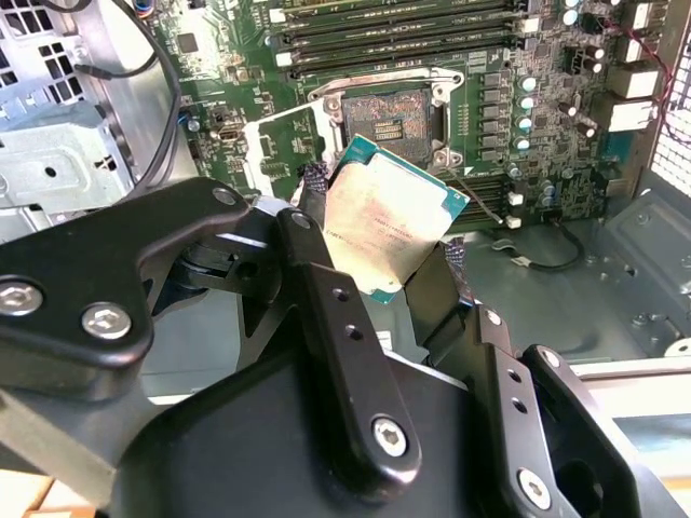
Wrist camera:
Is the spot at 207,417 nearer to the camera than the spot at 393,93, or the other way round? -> The spot at 207,417.
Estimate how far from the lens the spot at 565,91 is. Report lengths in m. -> 0.280 m.
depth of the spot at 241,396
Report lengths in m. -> 0.064 m.
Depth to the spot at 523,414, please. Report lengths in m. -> 0.082 m.
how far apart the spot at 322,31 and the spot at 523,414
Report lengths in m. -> 0.249 m.
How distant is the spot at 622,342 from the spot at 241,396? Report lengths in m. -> 0.237 m.
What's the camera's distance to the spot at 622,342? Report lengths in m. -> 0.230 m.
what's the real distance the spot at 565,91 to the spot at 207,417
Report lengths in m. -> 0.306 m.
